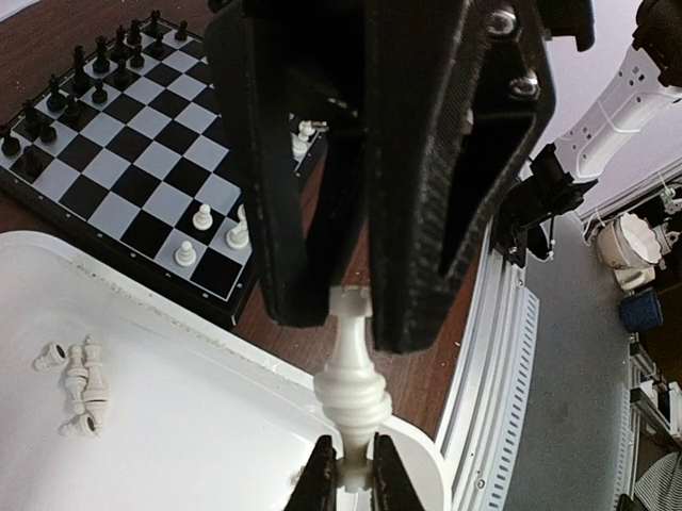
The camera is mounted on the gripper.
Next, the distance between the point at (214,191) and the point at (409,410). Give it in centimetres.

26.0

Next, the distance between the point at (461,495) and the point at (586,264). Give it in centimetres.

53.6

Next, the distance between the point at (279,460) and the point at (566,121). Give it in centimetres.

71.9

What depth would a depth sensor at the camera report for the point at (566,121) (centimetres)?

57.5

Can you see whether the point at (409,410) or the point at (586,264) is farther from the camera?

point at (586,264)

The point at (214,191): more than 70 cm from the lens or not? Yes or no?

No.

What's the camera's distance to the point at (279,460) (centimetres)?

23.8

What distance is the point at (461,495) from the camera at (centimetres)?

29.7

